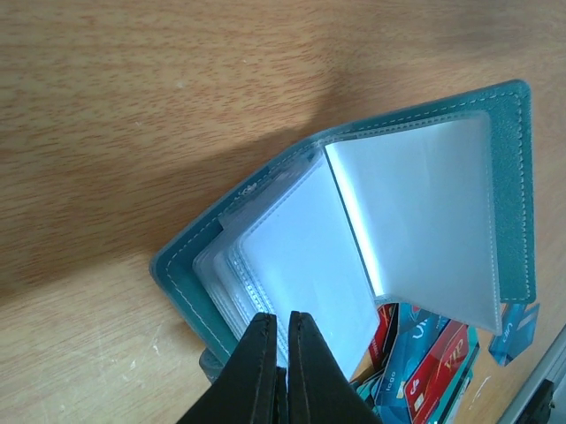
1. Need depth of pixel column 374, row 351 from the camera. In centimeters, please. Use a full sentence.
In camera coordinates, pixel column 374, row 351 has a depth of 20.4 centimeters.
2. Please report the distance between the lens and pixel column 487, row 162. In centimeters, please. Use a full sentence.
Pixel column 487, row 162 sits 10.2 centimeters from the camera.
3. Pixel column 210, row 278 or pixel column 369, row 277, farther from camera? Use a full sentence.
Of pixel column 210, row 278 and pixel column 369, row 277, the more distant from the viewpoint is pixel column 369, row 277.
